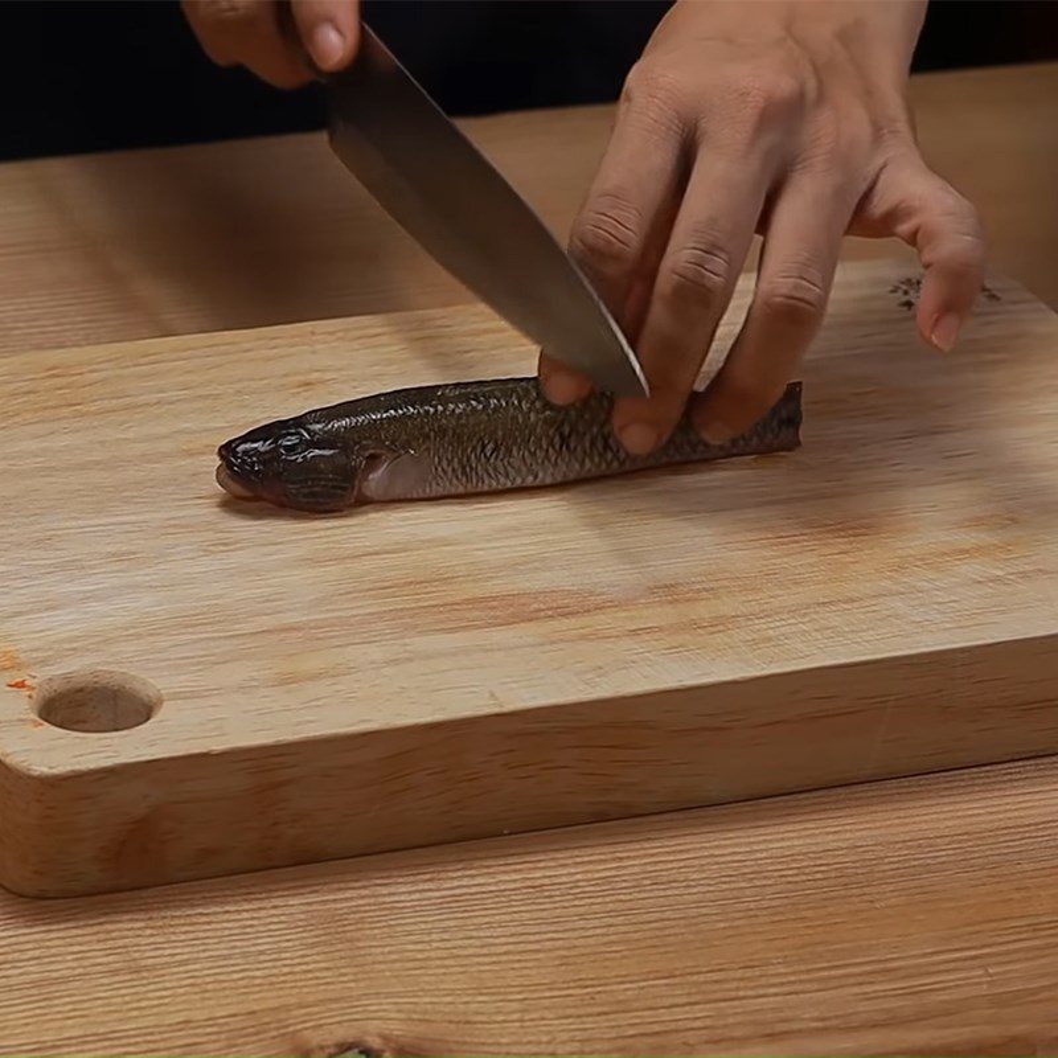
<question>The length of the cutting board hole seen at (97, 701) is what? Round it.</question>
<answer>around 3 cm</answer>
<question>camera to the cutting board hole seen at (97, 701) distance pls
Round it.</question>
<answer>around 73 cm</answer>
